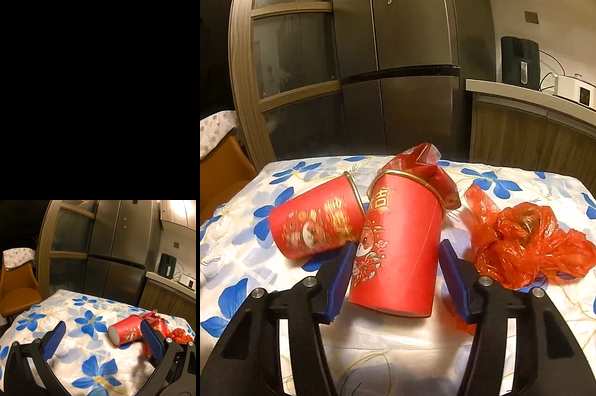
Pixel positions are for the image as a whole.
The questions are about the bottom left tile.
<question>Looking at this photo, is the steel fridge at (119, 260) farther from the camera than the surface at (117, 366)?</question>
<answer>yes</answer>
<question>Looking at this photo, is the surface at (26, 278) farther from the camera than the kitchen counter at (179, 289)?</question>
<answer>yes</answer>
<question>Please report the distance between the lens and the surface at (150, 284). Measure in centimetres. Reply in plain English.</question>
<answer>The distance between the lens and the surface at (150, 284) is 78 centimetres.</answer>
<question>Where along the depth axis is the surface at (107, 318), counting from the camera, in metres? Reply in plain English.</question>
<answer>The camera is separated from the surface at (107, 318) by 0.30 metres.</answer>
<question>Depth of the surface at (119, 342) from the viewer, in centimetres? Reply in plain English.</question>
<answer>The camera is separated from the surface at (119, 342) by 18 centimetres.</answer>
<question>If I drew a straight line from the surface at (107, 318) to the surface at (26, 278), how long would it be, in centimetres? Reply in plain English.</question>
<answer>Taking depth into account, the surface at (107, 318) and the surface at (26, 278) are 99 centimetres apart.</answer>
